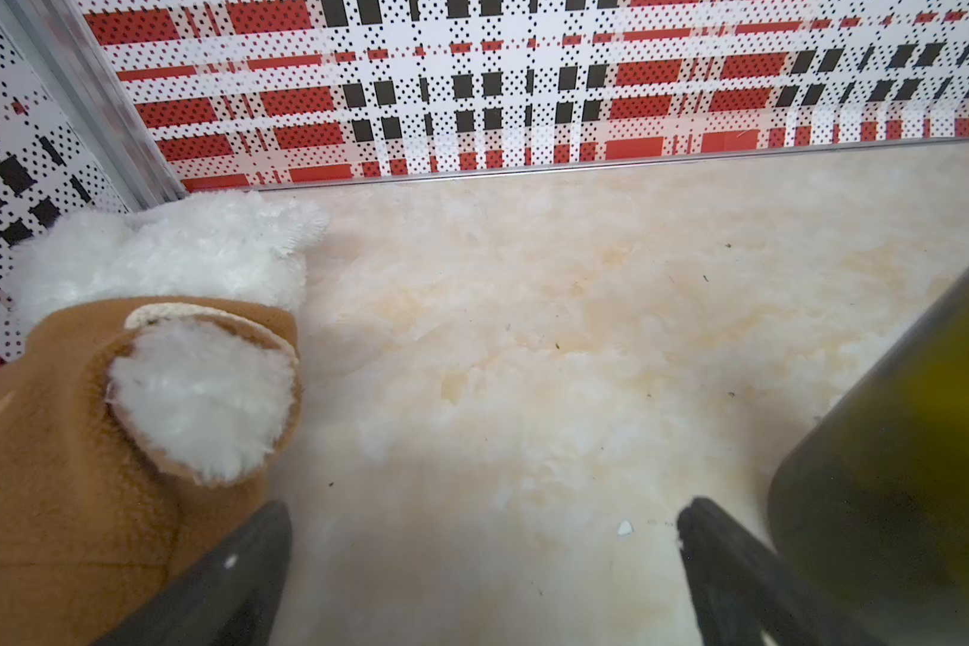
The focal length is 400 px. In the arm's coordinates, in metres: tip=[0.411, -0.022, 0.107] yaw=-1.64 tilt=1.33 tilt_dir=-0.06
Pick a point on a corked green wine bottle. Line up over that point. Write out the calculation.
Corked green wine bottle: at (927, 435)
Where the gripper would land: (497, 631)
Offset right in the image ≈ 0.126 m
Offset up in the image ≈ 0.023 m
Image right, in the arm's axes = (cos(yaw), sin(yaw)) = (cos(-1.64), sin(-1.64)) = (-0.069, -0.998)
Image up, in the arm's axes = (-sin(yaw), cos(yaw)) = (0.998, -0.069)
Move = offset right · image right + offset up · image up = 0.126 · (-0.069, -0.998) + 0.023 · (0.998, -0.069) = (0.014, -0.127) m
New position = tip + move = (0.411, -0.022) + (0.014, -0.127) = (0.425, -0.149) m
Length of the move = √(0.014² + (-0.127)²) = 0.128 m
Lined up before moving (within 0.02 m)? 0.128 ≥ 0.02, so no
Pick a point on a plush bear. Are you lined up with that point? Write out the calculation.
Plush bear: at (93, 406)
Where the gripper would land: (497, 631)
Offset right in the image ≈ -0.115 m
Offset up in the image ≈ 0.030 m
Image right, in the arm's axes = (cos(yaw), sin(yaw)) = (cos(-1.64), sin(-1.64)) = (-0.069, -0.998)
Image up, in the arm's axes = (-sin(yaw), cos(yaw)) = (0.998, -0.069)
Move = offset right · image right + offset up · image up = -0.115 · (-0.069, -0.998) + 0.030 · (0.998, -0.069) = (0.038, 0.113) m
New position = tip + move = (0.411, -0.022) + (0.038, 0.113) = (0.449, 0.091) m
Length of the move = √(0.038² + 0.113²) = 0.119 m
Lined up (within 0.02 m)? 0.119 ≥ 0.02, so no
